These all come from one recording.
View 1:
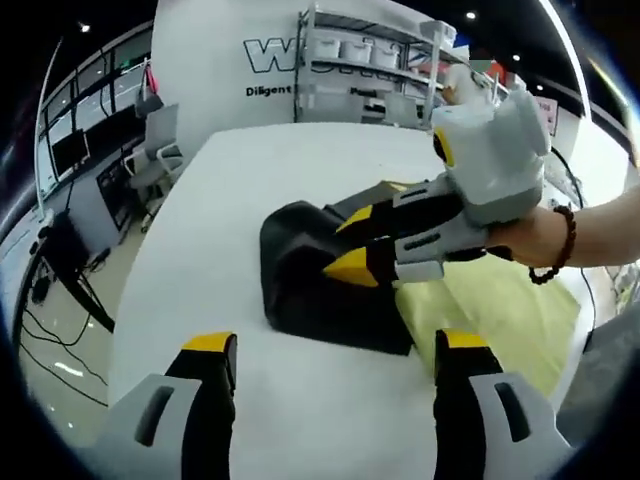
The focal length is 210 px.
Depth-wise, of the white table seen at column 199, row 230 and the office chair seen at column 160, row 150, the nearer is the white table.
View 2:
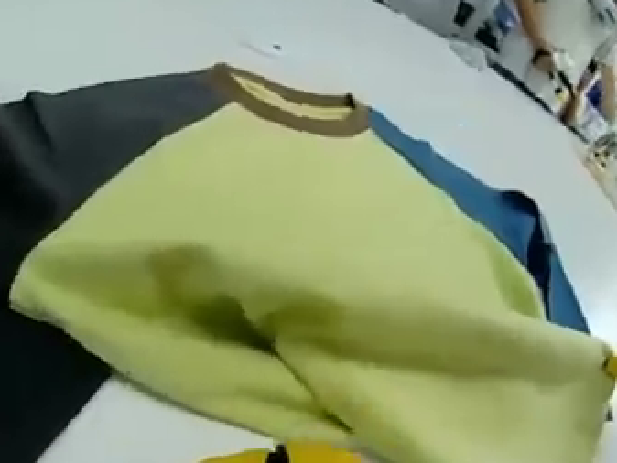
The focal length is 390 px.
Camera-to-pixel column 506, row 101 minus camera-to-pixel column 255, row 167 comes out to 60.9 centimetres.
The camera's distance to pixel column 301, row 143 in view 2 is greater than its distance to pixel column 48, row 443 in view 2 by 16.4 centimetres.
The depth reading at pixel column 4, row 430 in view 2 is 8.5 centimetres.
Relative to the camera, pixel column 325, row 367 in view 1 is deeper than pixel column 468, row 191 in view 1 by 4.7 centimetres.
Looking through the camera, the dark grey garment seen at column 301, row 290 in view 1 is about 18.9 centimetres away.
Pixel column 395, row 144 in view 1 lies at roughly 67.0 centimetres from the camera.
